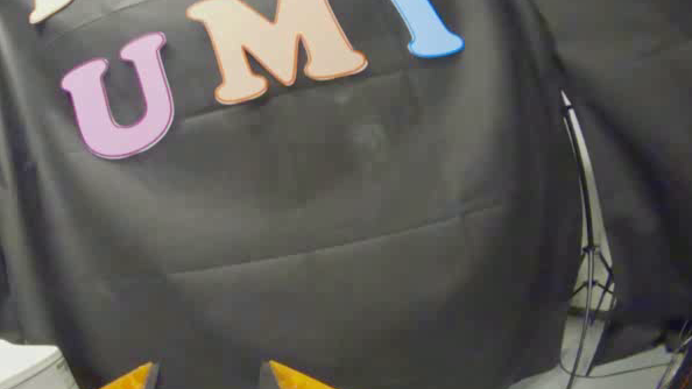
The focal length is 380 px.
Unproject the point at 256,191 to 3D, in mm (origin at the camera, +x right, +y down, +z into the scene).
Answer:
(-169, -6, 703)

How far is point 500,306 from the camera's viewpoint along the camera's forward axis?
2.465ft

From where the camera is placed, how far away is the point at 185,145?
0.702m

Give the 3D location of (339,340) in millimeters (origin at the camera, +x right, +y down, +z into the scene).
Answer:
(6, 322, 685)

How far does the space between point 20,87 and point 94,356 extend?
824 millimetres

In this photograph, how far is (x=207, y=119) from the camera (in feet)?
2.345

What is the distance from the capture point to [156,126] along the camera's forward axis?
2.292 ft

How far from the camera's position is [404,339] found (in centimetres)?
70.6

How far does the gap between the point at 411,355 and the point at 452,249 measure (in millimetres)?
256

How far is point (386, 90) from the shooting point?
764 millimetres

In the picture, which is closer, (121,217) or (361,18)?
(121,217)

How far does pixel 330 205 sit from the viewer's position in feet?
2.351

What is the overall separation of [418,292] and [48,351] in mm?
733

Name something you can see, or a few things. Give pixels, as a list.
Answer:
- thin stand (595, 280)

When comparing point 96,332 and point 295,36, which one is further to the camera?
point 295,36

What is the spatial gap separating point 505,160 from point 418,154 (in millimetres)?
213

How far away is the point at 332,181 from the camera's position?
28.48 inches
